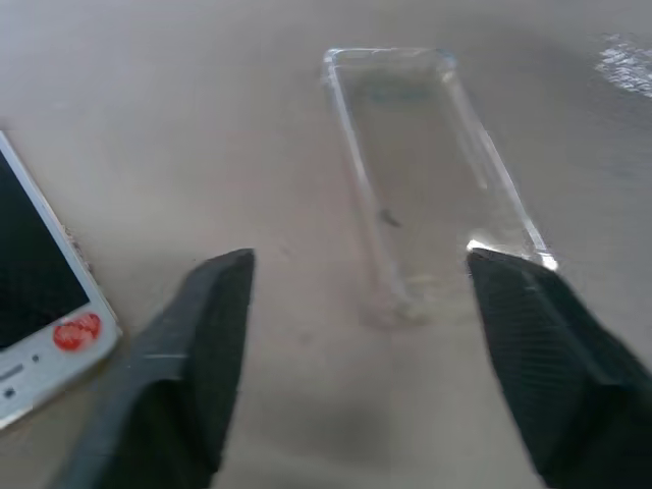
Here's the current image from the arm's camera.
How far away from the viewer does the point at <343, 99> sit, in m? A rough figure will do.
Approx. 0.18 metres
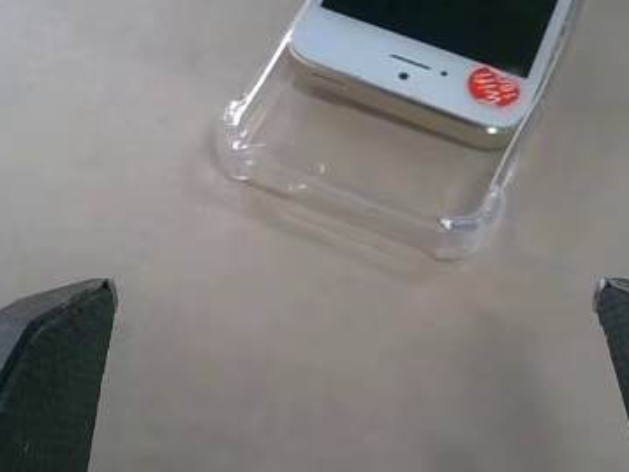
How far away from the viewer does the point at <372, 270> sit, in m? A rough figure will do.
Approx. 0.14 metres
